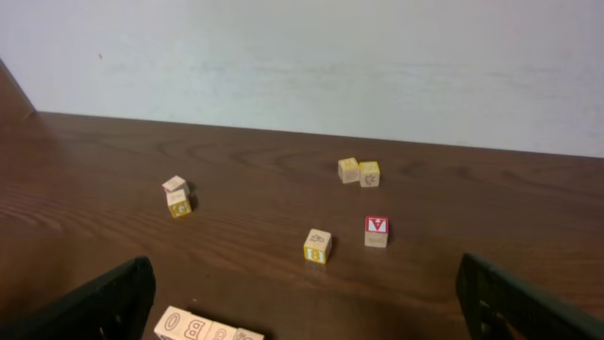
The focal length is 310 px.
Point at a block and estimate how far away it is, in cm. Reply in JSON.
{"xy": [317, 245], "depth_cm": 40.1}
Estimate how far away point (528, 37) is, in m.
0.439
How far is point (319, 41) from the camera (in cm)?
53.3
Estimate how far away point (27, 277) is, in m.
0.439
